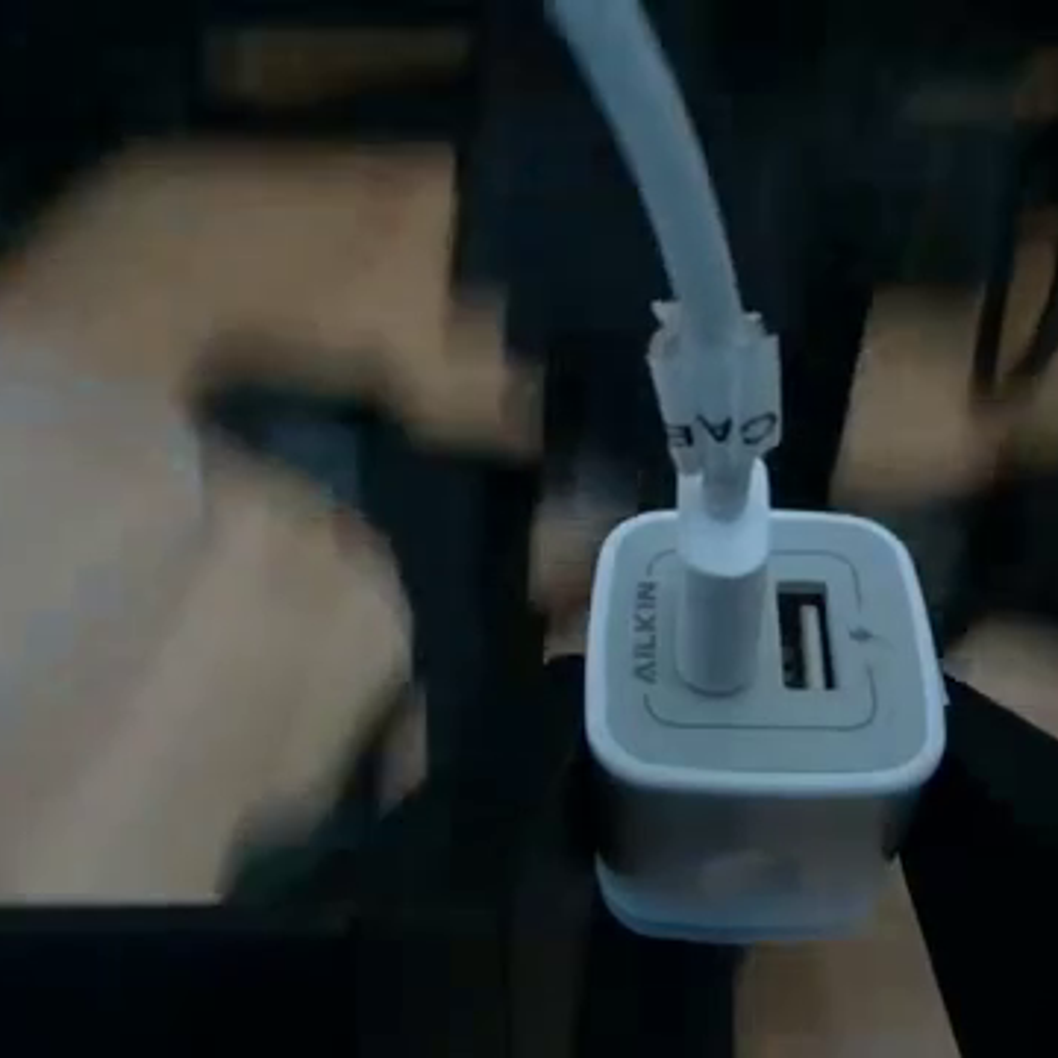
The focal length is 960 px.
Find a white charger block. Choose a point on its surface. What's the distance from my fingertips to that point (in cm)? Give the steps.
Where the fingertips would meet: pixel (734, 705), depth ≈ 11.0 cm
White charger block: pixel (765, 777), depth ≈ 8.0 cm
Forward = object depth - fingertip depth = 8.0 - 11.0 = -3.0 cm
Right of the fingertips ≈ 0.0 cm
Down from the fingertips ≈ 0.1 cm
Total distance = sqrt(forward^2 + right^2 + down^2) = sqrt((-3.0)^2 + 0.0^2 + 0.1^2) = 3.0 cm
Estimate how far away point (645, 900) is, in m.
0.097
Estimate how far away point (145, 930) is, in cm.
3.5
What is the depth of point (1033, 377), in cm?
37.1
